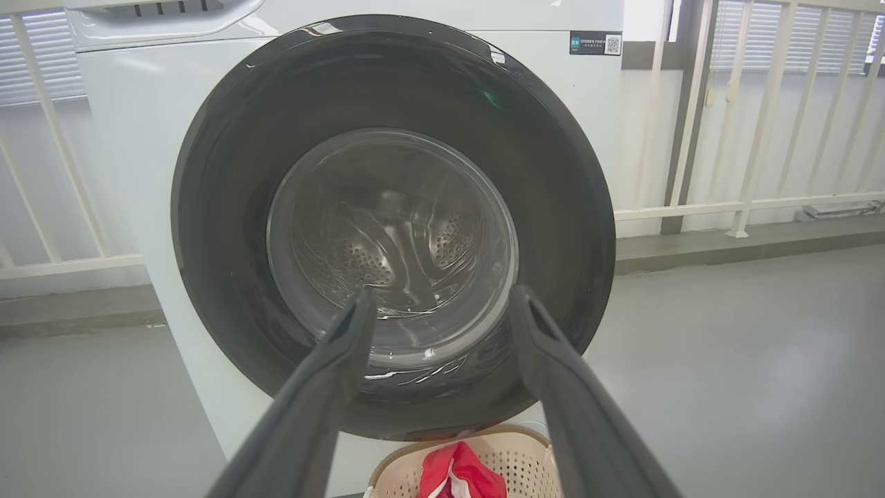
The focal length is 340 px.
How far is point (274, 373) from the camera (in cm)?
42.8
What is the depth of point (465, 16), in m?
0.361
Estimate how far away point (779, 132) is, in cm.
135.2
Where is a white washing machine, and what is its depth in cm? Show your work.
Location: (348, 142)
Opposite edges: (140, 247), (613, 247)
Apparent span = 613 − 140 = 473 px
True span ≈ 52.3 cm
Depth = focal length × true span ÷ apparent span = 340 × 52.3 ÷ 473 = 37.6 cm
